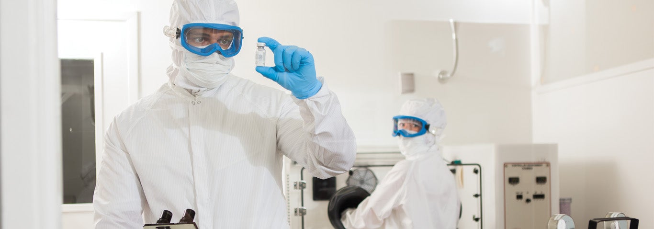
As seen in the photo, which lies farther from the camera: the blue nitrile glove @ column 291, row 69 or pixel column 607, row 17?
Pixel column 607, row 17 is further.
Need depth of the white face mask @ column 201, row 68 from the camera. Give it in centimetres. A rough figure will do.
Roughly 180 cm.
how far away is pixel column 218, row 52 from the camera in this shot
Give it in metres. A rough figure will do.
About 1.79 m from the camera.
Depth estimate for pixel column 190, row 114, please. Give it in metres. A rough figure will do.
The depth is 1.87 m.
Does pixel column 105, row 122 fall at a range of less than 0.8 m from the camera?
No.
